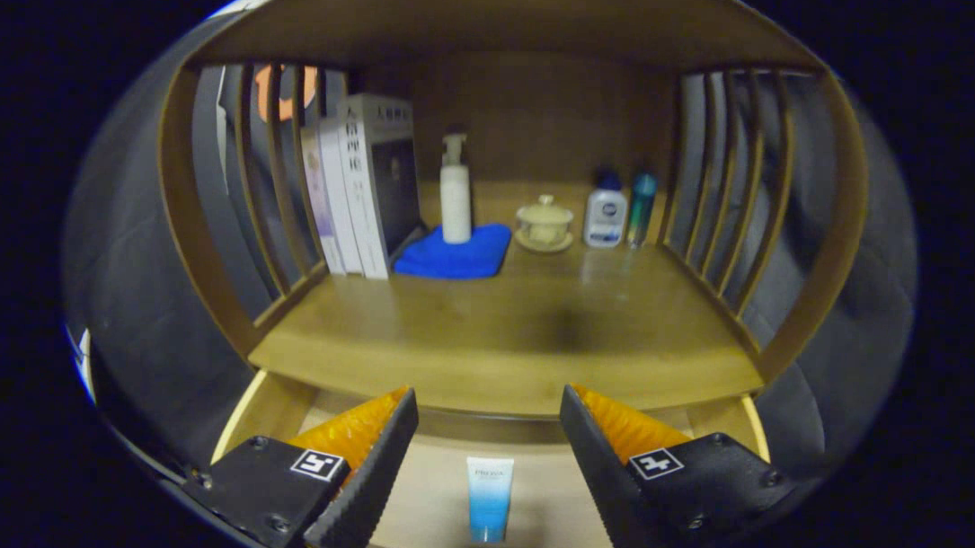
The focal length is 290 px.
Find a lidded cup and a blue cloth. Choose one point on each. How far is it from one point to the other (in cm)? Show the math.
Lidded cup: at (544, 223), depth ~ 38.8 cm
Blue cloth: at (453, 254), depth ~ 38.7 cm
Offset across the image ~ 13.3 cm
Depth offset = 38.8 - 38.7 = 0.1 cm
Distance = sqrt(offset across the image**2 + depth offset**2) = sqrt(13.3**2 + 0.1**2) = 13.3 cm
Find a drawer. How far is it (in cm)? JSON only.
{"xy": [270, 404], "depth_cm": 21.0}
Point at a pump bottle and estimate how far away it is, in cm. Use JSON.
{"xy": [455, 188], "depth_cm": 40.2}
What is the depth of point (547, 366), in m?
0.227
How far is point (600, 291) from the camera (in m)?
0.329
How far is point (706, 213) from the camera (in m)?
0.303
